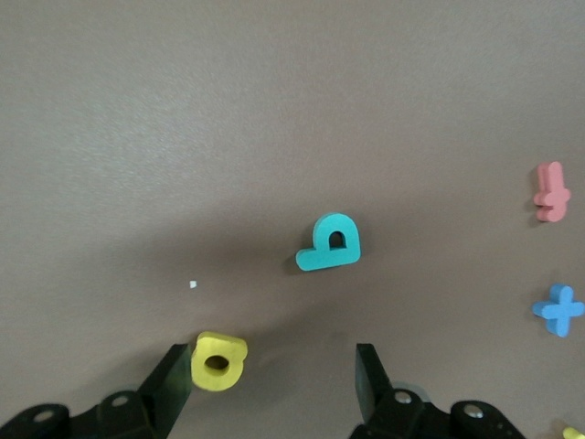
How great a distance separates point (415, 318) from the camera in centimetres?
19.3

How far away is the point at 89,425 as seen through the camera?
10.4 centimetres

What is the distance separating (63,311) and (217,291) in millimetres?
67

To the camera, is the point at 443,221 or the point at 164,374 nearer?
the point at 164,374

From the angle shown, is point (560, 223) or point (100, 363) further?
point (560, 223)

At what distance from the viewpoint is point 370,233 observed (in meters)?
0.185

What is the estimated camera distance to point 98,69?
0.153 m

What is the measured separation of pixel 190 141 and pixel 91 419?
0.372 feet

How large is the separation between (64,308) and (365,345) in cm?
13.3

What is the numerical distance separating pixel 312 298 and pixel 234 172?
7.4 centimetres

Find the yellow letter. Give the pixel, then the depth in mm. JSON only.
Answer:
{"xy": [218, 360], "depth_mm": 173}

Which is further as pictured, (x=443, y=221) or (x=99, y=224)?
(x=443, y=221)

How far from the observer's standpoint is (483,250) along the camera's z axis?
0.653 ft

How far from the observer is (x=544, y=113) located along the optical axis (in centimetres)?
20.1

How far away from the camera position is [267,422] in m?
0.179

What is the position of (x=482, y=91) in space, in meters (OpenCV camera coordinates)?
(0.102, -0.072, 0.192)

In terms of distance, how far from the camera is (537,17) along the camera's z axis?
19.6cm

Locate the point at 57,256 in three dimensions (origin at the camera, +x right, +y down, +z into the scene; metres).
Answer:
(-0.105, 0.015, 0.155)
